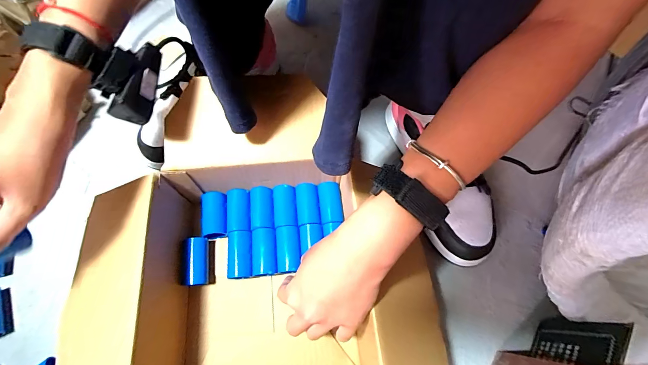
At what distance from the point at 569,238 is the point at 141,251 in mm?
348

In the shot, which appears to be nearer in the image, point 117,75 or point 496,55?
point 496,55

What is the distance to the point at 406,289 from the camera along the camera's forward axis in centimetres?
30.8

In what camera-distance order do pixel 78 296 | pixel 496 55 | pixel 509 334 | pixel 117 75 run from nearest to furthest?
pixel 496 55 < pixel 117 75 < pixel 78 296 < pixel 509 334

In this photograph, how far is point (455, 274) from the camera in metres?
0.392

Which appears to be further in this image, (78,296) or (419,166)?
(78,296)

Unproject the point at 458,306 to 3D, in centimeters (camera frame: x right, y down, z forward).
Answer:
(16.5, 15.3, 37.7)

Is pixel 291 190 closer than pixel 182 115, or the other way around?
pixel 182 115

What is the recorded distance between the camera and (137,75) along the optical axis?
0.860ft

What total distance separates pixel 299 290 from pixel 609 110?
0.280 m

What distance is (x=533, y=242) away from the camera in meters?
0.423

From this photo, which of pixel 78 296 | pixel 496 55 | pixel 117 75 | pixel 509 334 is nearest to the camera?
pixel 496 55

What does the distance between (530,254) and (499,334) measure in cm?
11.8

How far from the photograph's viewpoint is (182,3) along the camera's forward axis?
0.616 feet

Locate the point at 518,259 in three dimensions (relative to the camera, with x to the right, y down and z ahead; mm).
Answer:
(258, 103, 408)

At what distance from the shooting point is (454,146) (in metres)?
0.220

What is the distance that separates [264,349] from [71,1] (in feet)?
1.212

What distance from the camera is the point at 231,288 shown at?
366 mm

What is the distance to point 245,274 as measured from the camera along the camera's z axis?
0.349 m

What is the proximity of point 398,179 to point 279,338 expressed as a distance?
0.239 meters

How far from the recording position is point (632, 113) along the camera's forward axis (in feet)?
0.666

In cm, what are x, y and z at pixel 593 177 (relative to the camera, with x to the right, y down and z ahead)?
(17.7, -0.3, 20.3)

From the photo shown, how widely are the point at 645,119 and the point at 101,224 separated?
0.466 m
